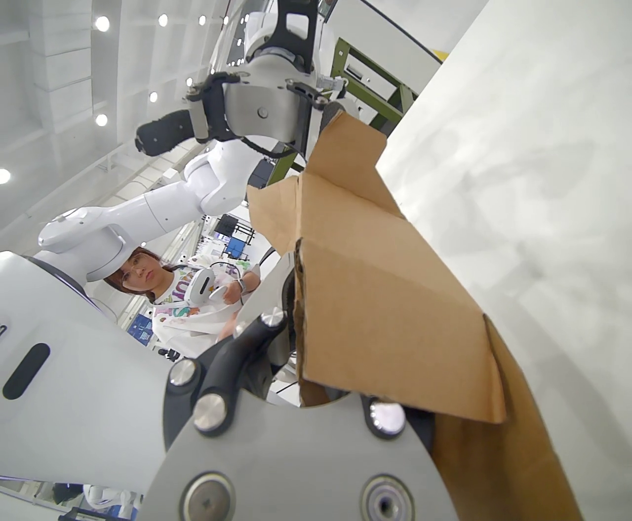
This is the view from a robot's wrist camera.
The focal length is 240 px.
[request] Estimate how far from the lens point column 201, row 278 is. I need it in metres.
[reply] ~0.880 m.
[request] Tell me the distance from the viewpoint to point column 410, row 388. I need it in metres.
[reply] ~0.066 m.
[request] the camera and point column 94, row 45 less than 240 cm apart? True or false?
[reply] False.
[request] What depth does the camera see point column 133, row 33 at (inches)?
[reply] ~140.7 in.
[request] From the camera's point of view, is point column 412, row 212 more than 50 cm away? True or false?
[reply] False.
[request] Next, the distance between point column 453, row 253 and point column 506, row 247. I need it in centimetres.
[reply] ~5.6 cm.
